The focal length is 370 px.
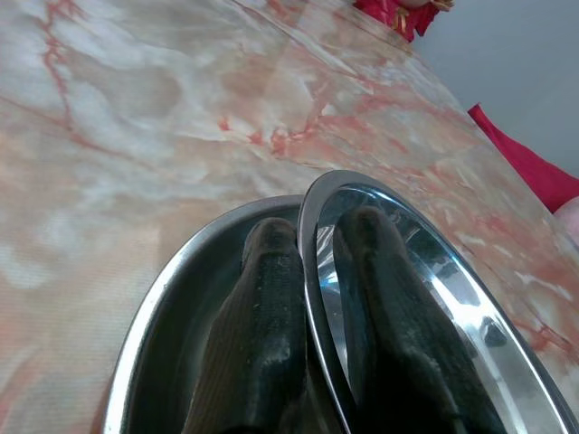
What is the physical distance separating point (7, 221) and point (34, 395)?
6.6 centimetres

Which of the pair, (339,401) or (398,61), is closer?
(339,401)

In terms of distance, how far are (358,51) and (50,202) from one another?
1.630ft

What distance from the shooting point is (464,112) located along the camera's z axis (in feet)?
2.010

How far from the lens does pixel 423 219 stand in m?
0.188

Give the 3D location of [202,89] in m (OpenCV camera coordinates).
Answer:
(-0.065, -0.091, 0.262)

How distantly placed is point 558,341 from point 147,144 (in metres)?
0.313

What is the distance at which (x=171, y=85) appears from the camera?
24.7cm

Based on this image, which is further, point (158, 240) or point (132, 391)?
point (158, 240)

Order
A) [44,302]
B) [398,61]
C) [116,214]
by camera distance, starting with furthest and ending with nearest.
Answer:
1. [398,61]
2. [116,214]
3. [44,302]

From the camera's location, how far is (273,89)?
1.032 ft

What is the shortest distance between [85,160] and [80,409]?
0.110 m

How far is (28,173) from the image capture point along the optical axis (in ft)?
0.501

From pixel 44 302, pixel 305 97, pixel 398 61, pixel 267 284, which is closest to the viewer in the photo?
pixel 267 284

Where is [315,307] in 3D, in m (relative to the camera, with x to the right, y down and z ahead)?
(0.005, 0.020, 0.079)

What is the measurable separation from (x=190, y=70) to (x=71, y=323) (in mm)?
207

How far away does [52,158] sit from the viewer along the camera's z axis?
0.536 feet

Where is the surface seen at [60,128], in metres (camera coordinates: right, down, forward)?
(-0.113, -0.043, 0.177)

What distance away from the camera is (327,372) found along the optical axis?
7.1cm

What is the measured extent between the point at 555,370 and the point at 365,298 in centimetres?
25.4

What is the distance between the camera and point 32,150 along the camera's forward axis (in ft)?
0.530

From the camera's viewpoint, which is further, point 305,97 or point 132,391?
point 305,97

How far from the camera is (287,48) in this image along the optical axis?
15.81 inches
